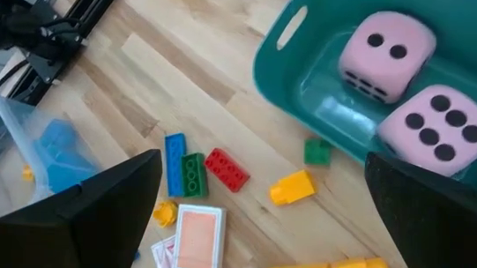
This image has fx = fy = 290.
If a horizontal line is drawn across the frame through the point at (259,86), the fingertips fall below it.
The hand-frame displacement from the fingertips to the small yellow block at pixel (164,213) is 12 centimeters to the left, 24 centimeters down and 26 centimeters forward.
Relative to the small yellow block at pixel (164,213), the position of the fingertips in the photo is higher.
